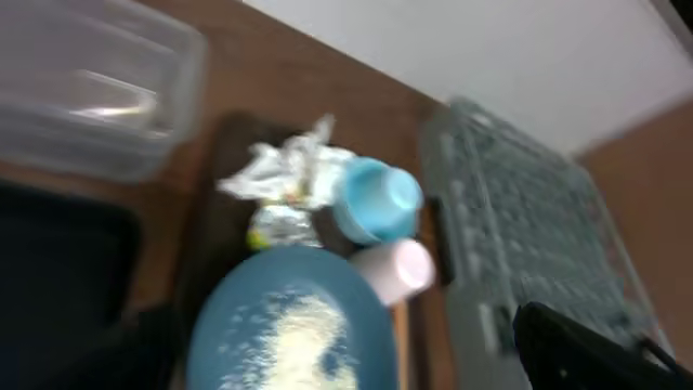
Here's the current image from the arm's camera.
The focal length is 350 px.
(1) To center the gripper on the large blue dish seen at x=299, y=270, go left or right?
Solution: Left.
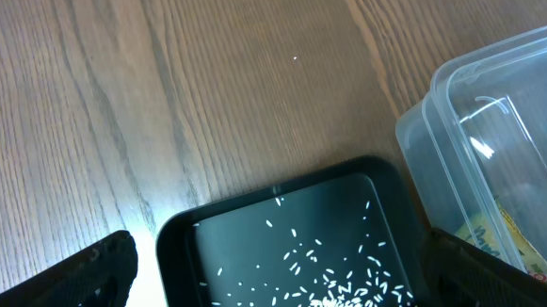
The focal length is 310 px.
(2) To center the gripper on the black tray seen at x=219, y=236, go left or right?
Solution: Left.
